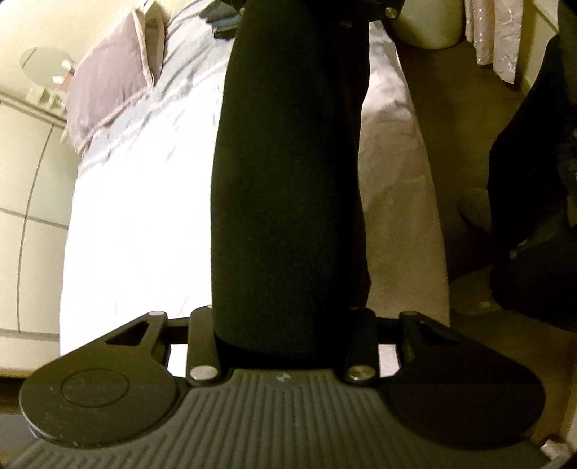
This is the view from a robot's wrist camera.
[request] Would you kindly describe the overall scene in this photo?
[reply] The view looks down over a bed with a pale cover and a pinkish ruffled pillow near the top left. A long piece of black fabric fills the middle of the view, just beyond the black gripper at the bottom. A brown floor is visible to the right of the bed.
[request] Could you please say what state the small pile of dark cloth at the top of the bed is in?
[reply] Folded
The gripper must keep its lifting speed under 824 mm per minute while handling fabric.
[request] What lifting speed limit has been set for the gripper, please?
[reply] 824 mm per minute
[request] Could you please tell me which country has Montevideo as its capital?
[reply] Uruguay
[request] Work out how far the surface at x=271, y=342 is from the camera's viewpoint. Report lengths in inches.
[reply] Approximately 2.9 inches.
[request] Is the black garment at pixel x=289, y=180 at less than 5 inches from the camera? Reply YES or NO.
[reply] YES
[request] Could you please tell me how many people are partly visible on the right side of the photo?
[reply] There is one person partly visible on the right side.
